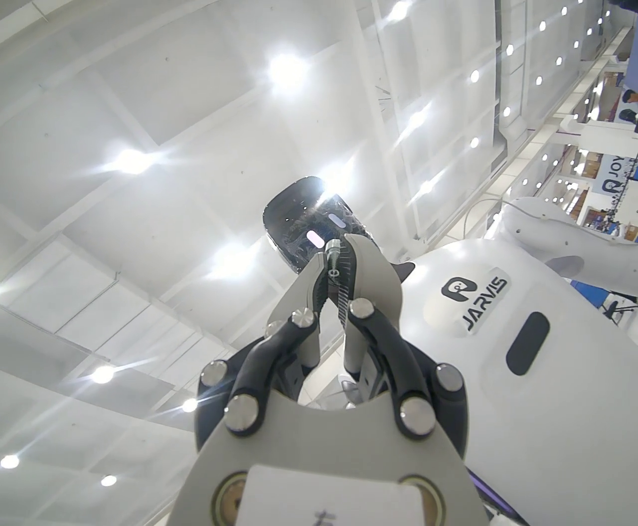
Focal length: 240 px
How much distance separates the camera from the spot at pixel (555,117) in cm?
Approximately 460cm.
How far off is the spot at pixel (406,138) from whoever took this picture in cm?
Approximately 378cm.
From this vantage point, how far off is the spot at pixel (107,478) in cm?
Approximately 345cm.
what is distance of the spot at pixel (382,58) to the camera
Give it in cm.
Approximately 307cm.
Estimate the camera's range to the spot at pixel (252,292). Give it in cm.
Approximately 388cm.
Estimate how far from the lens the spot at pixel (558,396) is. Give it in cm.
Approximately 20cm.
How far does the spot at pixel (406,138) sit from the spot at pixel (252,292) in cm?
Approximately 348cm.
What is the distance between the camera and the spot at pixel (466,217) in cm?
Approximately 493cm.
